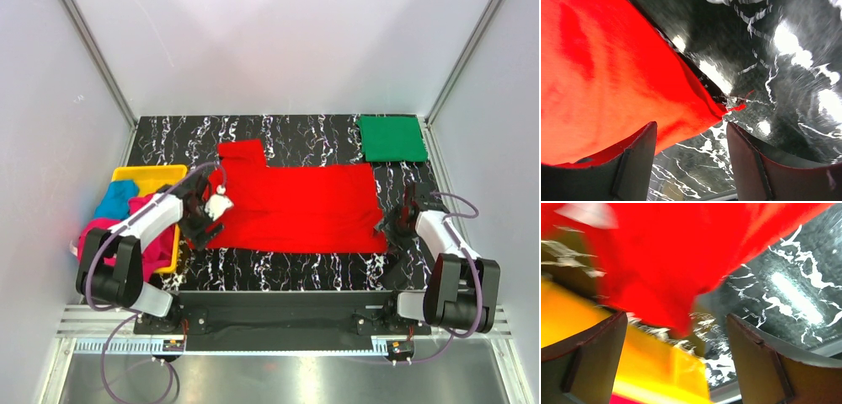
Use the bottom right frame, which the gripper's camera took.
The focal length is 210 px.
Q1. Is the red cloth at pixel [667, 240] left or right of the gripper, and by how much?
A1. 5 mm to the left to line up with the red cloth at pixel [667, 240].

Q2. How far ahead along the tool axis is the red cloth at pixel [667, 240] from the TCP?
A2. 29 mm along the approach axis.

